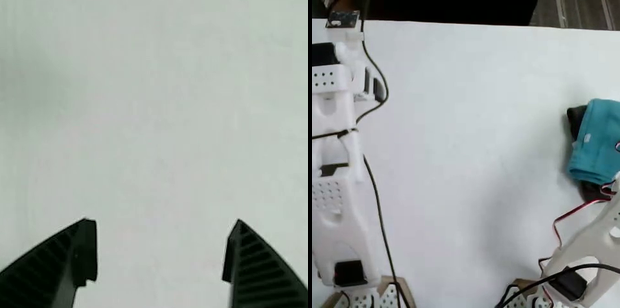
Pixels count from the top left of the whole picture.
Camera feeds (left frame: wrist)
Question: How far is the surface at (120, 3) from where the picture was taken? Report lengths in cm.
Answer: Approximately 19.8 centimetres.

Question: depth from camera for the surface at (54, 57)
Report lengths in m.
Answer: The camera is 0.199 metres from the surface at (54, 57).

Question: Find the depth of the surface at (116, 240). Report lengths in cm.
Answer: Roughly 21.3 centimetres.

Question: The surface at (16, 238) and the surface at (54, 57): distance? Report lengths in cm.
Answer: About 9.4 centimetres.

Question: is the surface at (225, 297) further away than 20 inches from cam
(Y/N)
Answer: N

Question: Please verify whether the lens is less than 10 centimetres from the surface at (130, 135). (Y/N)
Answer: N

